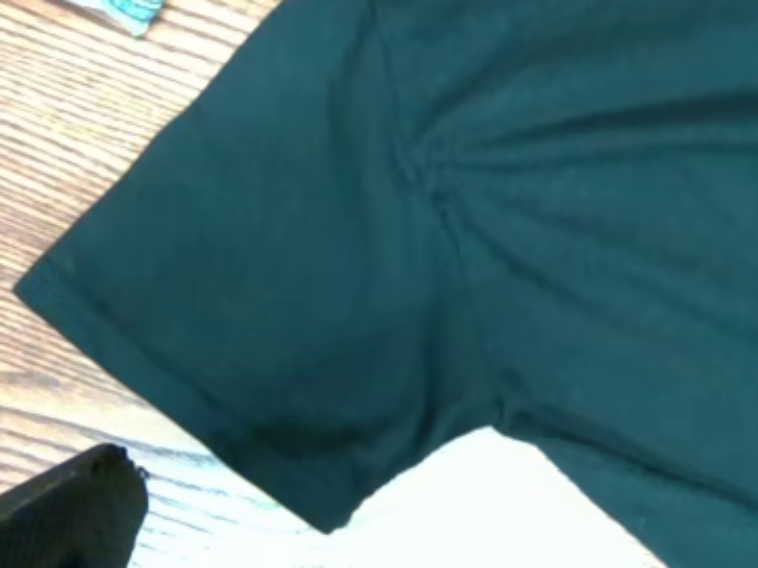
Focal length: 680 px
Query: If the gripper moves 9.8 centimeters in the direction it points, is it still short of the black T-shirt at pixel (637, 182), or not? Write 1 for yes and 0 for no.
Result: 1
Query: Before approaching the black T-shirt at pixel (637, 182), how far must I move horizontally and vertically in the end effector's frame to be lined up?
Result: Right by 7.5 centimeters, then down by 3.1 centimeters.
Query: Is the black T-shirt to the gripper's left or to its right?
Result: Right.
